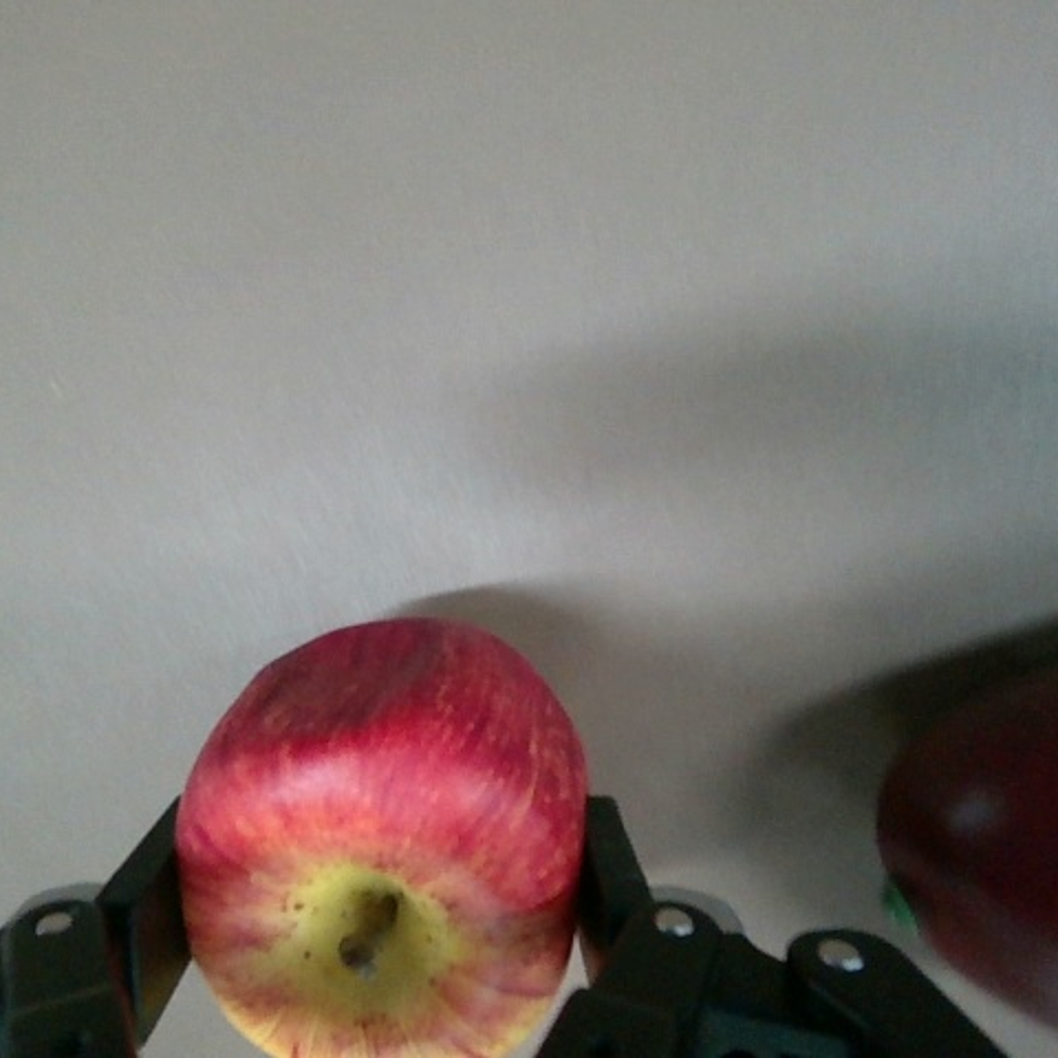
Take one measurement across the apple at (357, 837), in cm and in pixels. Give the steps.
True span ≈ 6.2 cm
Opposite edges: (177, 837), (583, 837)
Span in pixels = 583 - 177 = 406 px
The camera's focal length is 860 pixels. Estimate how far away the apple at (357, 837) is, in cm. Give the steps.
Distance = focal length * true span / span in pixels = 860 * 6.2 / 406 = 13.1 cm
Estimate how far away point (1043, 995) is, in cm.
12.7
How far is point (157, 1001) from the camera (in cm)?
12.7
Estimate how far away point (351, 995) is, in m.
0.13
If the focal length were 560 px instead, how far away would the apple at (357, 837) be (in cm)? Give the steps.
Distance = focal length * true span / span in pixels = 560 * 6.2 / 406 = 8.6 cm
